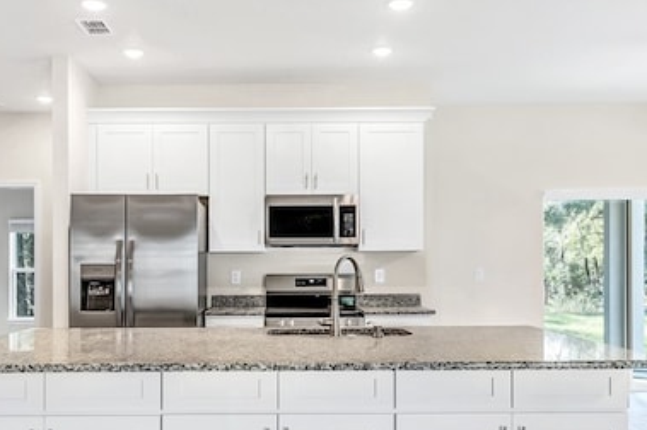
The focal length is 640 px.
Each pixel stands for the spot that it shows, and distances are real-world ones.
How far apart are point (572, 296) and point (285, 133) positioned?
171 inches

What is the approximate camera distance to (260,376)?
235cm

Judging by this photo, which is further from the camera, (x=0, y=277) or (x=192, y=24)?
(x=0, y=277)

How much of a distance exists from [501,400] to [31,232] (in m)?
6.69

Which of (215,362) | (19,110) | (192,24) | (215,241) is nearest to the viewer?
(215,362)

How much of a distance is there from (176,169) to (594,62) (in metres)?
3.23

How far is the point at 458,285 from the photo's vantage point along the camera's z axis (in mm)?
5957

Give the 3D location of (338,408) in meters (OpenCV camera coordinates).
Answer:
(0.06, 0.73, 2.37)

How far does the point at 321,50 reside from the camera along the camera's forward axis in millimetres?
4523

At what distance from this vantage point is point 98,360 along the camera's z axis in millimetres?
2265

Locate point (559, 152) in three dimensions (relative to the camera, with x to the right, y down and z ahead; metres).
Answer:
(2.18, -0.56, 6.16)

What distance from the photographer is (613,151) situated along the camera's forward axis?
20.3 feet

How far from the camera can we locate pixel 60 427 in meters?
2.28

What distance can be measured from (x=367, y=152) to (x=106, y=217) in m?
2.08

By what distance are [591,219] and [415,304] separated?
3.11 metres

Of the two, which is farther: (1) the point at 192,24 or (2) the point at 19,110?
(2) the point at 19,110

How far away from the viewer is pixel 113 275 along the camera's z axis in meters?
4.35

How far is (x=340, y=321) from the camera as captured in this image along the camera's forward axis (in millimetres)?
3358

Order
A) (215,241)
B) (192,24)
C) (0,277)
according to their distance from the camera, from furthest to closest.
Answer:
(0,277) > (215,241) > (192,24)

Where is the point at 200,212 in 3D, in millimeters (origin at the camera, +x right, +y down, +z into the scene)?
(-925, -15, 4730)

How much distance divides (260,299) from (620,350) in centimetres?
332

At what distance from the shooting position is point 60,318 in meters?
4.40
